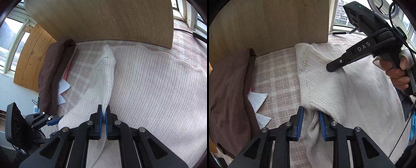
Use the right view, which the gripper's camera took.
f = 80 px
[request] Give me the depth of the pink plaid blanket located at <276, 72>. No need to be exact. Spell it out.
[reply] Eight inches.
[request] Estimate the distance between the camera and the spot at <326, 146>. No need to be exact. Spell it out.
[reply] Four inches.
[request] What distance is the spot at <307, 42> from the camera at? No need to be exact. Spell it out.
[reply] Ten inches.
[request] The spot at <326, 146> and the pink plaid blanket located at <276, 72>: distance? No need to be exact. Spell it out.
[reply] Eight inches.
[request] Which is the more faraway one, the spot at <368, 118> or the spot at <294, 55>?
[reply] The spot at <294, 55>.
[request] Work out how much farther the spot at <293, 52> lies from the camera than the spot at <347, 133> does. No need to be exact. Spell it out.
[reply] Seven inches.
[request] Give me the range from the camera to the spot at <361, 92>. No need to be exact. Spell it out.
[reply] Seven inches.
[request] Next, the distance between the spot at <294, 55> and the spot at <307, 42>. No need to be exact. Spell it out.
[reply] Three inches.
